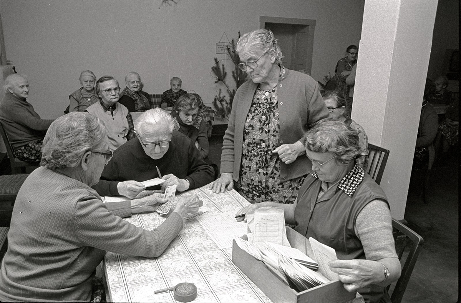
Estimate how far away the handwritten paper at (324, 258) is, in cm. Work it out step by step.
Edge pixels: (309, 237), (338, 279)
True size ~ 21.1 cm
Size in pixels = sqrt((338 - 309)**2 + (279 - 237)**2) = 51 px
Focal length ~ 370 px
Distance from the camera = focal length * true size / size in pixels = 370 * 21.1 / 51 = 153.1 cm
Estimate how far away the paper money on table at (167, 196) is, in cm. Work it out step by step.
Edge pixels: (174, 184), (161, 215)
True size ~ 21.5 cm
Size in pixels = sqrt((174 - 161)**2 + (215 - 184)**2) = 34 px
Distance from the camera = focal length * true size / size in pixels = 370 * 21.5 / 34 = 234.0 cm
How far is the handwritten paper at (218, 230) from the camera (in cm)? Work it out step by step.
Edge pixels: (202, 214), (231, 247)
True size ~ 25.7 cm
Size in pixels = sqrt((231 - 202)**2 + (247 - 214)**2) = 44 px
Distance from the camera = focal length * true size / size in pixels = 370 * 25.7 / 44 = 216.1 cm
